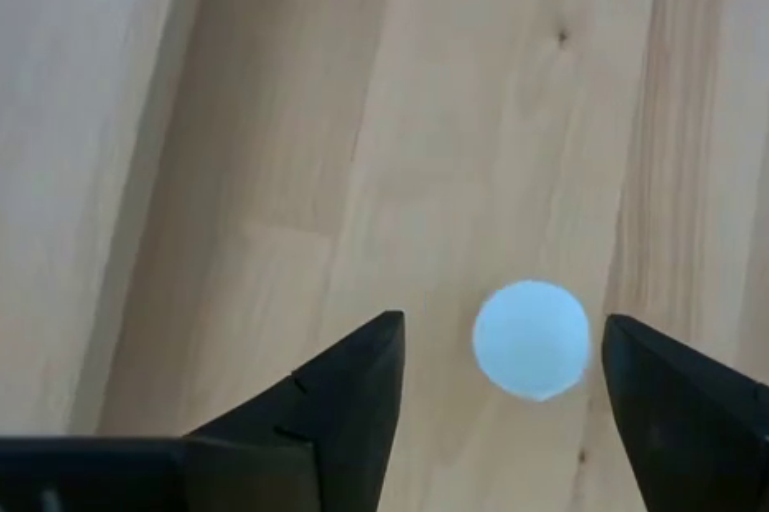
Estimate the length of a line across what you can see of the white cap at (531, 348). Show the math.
True span: about 2.7 cm
Edge pixels: (531, 280), (531, 399)
Span in the image = 399 - 280 = 119 px
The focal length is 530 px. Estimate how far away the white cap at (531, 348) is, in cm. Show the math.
Distance from the camera = focal length * true span / span in the image = 530 * 2.7 / 119 = 12.0 cm
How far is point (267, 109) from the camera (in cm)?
19.0
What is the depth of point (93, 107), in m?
0.146
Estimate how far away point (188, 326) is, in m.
0.184
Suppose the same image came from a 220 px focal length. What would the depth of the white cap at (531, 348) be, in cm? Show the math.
Distance from the camera = focal length * true span / span in the image = 220 * 2.7 / 119 = 5.0 cm
